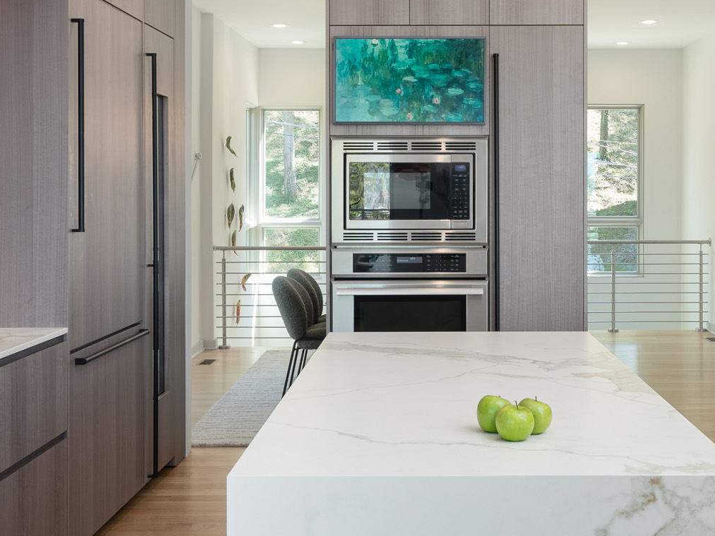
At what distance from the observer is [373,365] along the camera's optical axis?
8.09ft

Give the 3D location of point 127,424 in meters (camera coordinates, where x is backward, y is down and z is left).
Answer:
(-3.90, 0.61, 0.89)

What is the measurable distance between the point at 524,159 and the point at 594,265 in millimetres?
5938

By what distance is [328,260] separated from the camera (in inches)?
158

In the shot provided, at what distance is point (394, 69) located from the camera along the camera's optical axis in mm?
3853

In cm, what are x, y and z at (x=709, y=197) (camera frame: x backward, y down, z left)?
(-835, -65, -333)

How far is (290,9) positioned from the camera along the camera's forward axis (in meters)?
7.22

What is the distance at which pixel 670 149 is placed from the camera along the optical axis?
923cm

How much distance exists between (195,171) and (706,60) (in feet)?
15.8

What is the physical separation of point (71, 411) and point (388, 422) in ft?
5.82

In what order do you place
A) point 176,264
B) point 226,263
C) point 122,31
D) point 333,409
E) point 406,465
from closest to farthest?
point 406,465
point 333,409
point 122,31
point 176,264
point 226,263

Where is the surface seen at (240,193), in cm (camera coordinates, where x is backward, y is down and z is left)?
(-868, -70, 104)

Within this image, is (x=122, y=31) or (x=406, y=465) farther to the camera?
(x=122, y=31)

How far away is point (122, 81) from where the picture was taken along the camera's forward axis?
12.1 ft

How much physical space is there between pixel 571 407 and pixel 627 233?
789 cm

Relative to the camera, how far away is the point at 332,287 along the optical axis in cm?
397

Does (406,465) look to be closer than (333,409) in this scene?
Yes

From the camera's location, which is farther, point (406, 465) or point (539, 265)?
point (539, 265)

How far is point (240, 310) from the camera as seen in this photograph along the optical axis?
8.55m

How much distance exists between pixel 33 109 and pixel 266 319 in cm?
601

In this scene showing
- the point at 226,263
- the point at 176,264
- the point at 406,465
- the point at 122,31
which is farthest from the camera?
the point at 226,263

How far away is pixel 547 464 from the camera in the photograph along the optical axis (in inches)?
61.5

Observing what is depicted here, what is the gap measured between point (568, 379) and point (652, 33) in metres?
6.82
